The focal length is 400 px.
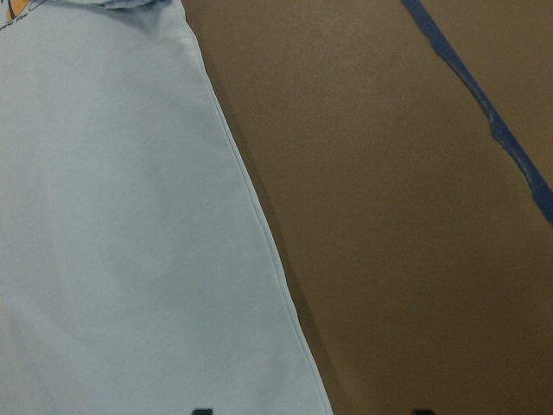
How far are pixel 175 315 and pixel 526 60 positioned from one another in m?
0.258

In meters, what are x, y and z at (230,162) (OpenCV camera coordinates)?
(-0.032, -0.029, 0.268)

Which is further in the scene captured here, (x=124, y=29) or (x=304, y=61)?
(x=124, y=29)

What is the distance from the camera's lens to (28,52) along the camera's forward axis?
360 mm

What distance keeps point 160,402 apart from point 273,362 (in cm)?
7.3

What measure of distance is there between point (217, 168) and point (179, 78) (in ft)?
0.277

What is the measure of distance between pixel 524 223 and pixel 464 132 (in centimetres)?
6.0

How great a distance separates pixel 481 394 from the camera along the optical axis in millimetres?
193

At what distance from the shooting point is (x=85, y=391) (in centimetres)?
25.0

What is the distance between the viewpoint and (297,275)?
235mm

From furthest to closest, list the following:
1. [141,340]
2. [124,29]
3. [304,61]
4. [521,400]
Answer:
[124,29], [304,61], [141,340], [521,400]

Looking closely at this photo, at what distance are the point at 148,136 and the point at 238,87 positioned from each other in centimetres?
7.6

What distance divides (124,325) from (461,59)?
0.268 m

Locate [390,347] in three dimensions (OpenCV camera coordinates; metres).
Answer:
(0.060, 0.074, 0.210)

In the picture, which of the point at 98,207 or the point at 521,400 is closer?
the point at 521,400

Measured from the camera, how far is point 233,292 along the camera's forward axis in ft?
0.793

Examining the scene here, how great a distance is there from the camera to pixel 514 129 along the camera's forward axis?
22.3 cm

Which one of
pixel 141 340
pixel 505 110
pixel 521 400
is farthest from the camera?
pixel 141 340

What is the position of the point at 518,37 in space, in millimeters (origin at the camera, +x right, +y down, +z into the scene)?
(143, -100, 237)

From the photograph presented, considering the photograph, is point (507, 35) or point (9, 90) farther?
point (9, 90)

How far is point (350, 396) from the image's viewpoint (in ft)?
0.685

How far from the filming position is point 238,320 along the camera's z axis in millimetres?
236

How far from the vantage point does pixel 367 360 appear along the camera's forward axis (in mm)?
211
